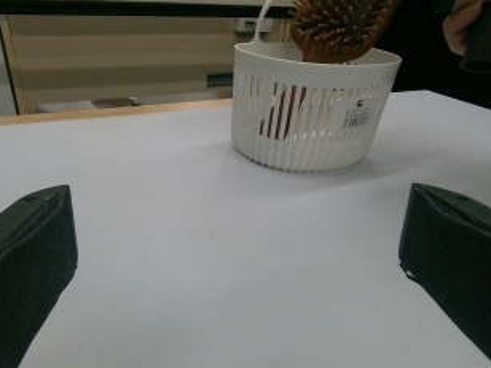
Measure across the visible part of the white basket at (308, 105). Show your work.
Physical size ≈ 14.3 cm
Edges: (235, 57), (381, 111)
Apparent size = sqrt((381 - 235)^2 + (111 - 57)^2) = 156 px
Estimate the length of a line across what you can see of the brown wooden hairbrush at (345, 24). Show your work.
Physical size ≈ 8.0 cm
Edges: (292, 24), (386, 24)
Apparent size = 386 - 292 = 94 px
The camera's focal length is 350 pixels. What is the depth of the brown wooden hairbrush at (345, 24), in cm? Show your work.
Distance = focal length * physical size / apparent size = 350 * 8.0 / 94 = 29.8 cm
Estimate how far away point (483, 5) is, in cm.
24.7
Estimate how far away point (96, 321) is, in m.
0.176
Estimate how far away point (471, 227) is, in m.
0.071
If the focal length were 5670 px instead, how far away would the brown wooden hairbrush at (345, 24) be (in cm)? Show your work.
Distance = focal length * physical size / apparent size = 5670 * 8.0 / 94 = 482.6 cm
